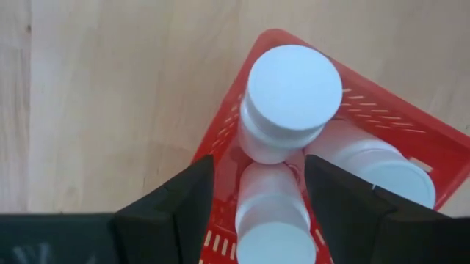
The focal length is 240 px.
how far should the hand go to the side and up or down to be in front of the upright capped bottle at (289,99)
Move 0.9 cm to the right and 3.7 cm up to align with the upright capped bottle at (289,99).
Tell me how far into the scene the upright capped bottle at (289,99) sits, measured from the camera.
It's 8.3 cm away.
